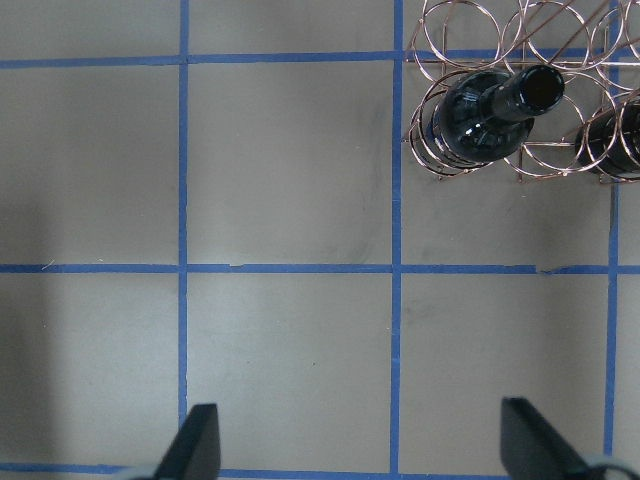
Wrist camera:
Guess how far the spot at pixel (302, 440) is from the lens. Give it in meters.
About 0.529 meters.
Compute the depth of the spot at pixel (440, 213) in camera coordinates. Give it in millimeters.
About 515 millimeters.
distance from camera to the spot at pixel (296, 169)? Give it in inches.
About 20.5 inches.
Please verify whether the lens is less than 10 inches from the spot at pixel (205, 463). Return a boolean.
True
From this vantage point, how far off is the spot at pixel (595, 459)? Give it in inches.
About 20.2 inches.
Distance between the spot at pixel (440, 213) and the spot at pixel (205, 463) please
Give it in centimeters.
About 42.9 centimeters.
